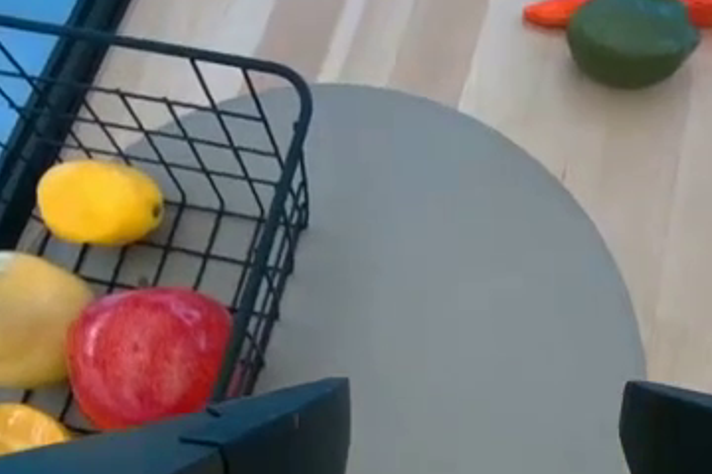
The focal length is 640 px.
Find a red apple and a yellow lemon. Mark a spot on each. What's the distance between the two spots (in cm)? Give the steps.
Red apple: at (147, 336), depth: about 30.4 cm
Yellow lemon: at (99, 198), depth: about 35.0 cm
Gap across the image: about 8.7 cm
Depth gap = 35.0 - 30.4 = 4.6 cm
Straight-line distance = sqrt(gap across the image^2 + depth gap^2) = sqrt(8.7^2 + 4.6^2) = 9.8 cm
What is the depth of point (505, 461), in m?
0.346
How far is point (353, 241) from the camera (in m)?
0.388
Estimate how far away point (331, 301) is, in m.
0.377
